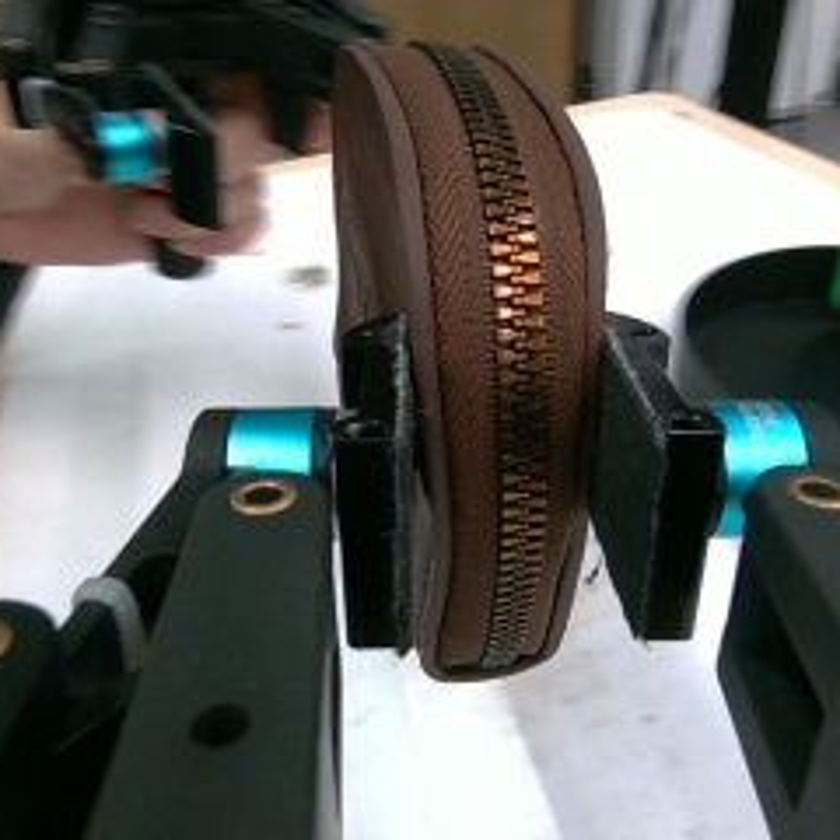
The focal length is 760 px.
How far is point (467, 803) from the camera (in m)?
0.20
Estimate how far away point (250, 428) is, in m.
0.09
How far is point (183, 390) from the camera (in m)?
0.36
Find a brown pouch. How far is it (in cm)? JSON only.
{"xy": [467, 180], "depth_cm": 9.9}
